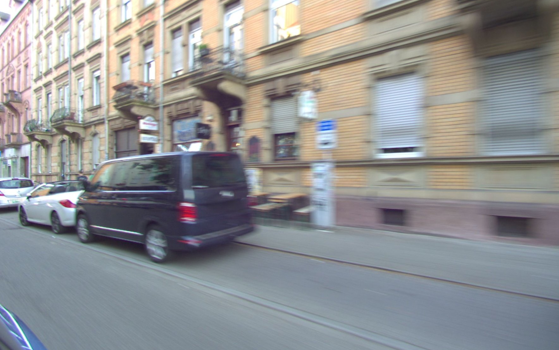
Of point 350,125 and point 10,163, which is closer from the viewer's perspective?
point 350,125

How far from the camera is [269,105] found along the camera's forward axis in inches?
399

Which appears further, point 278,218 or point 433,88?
point 278,218

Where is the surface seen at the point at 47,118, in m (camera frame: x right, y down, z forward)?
(-17.38, -4.09, 22.96)

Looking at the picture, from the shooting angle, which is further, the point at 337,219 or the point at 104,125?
the point at 104,125

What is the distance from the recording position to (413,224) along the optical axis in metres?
7.25

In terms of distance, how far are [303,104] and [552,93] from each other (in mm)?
5436

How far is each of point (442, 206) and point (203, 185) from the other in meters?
5.07

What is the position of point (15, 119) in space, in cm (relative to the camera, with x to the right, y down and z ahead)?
(-2422, -488, 2802)

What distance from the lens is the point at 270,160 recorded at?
398 inches

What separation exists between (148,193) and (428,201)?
5845mm

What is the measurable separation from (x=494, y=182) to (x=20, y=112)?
33844 millimetres

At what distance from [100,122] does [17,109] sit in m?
16.0

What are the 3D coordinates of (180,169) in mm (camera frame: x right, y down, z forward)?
(-1622, -87, 5096)

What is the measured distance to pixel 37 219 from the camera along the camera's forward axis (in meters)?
9.04

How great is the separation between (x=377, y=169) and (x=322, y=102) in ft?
7.79

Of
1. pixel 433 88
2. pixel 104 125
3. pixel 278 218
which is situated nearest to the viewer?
pixel 433 88

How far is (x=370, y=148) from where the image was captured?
8.04 m

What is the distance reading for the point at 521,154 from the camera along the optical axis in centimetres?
611

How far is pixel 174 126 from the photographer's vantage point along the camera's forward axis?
527 inches

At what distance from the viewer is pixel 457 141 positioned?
272 inches

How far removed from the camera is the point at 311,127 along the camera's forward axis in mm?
8850

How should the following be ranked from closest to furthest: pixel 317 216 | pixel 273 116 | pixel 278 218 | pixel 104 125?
pixel 317 216 → pixel 278 218 → pixel 273 116 → pixel 104 125
